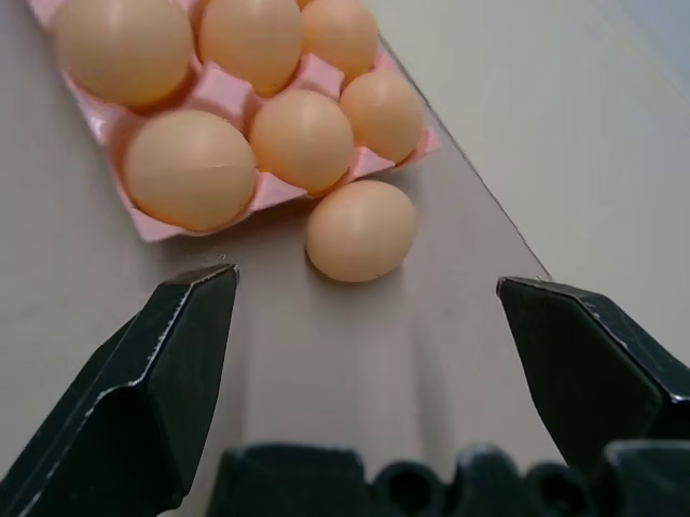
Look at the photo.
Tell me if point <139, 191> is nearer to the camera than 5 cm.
No.
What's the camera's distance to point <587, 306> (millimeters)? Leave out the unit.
71
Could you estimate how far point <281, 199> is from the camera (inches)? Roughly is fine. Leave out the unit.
6
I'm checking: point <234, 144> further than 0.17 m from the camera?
No.
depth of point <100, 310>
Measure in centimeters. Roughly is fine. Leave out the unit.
14
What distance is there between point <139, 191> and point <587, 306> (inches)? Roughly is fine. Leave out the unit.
5
